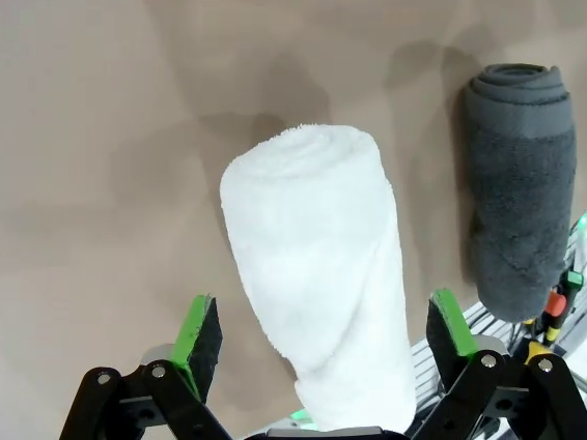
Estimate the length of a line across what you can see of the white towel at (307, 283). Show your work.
Real size ≈ 8.3 cm
Edge pixels: (245, 291), (402, 272)
Size in pixels = sqrt((402 - 245)^2 + (291 - 272)^2) = 158 px
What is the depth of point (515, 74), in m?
0.230
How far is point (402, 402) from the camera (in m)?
0.222
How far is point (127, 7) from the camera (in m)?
0.160
